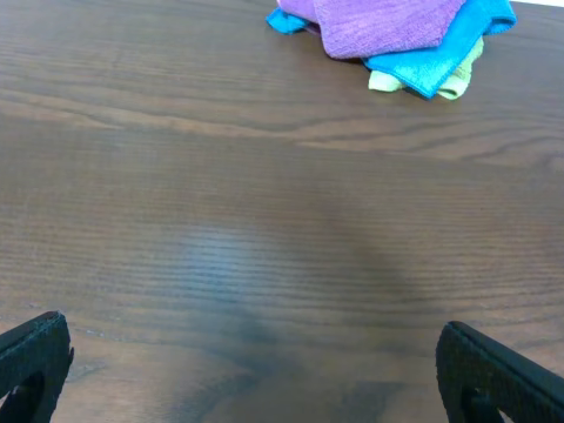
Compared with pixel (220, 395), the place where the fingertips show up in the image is higher.
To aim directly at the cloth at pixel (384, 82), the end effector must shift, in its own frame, up.
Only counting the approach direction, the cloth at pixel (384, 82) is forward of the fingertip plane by 31 centimeters.
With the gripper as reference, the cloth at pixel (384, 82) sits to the right.
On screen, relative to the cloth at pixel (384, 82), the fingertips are lower.
